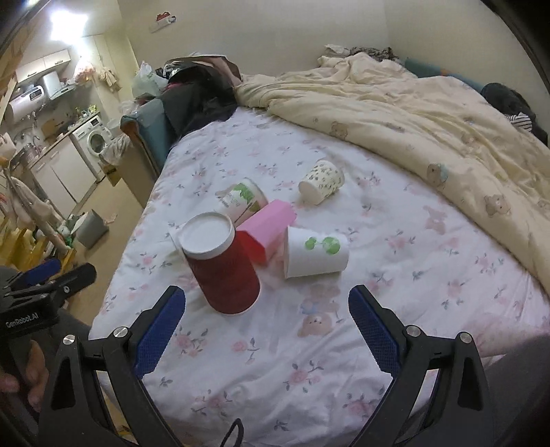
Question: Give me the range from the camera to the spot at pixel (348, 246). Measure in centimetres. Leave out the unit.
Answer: 26.0

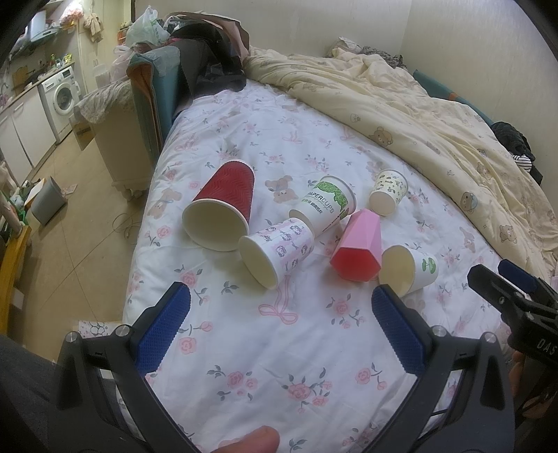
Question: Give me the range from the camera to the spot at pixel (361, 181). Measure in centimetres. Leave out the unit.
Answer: 42.4

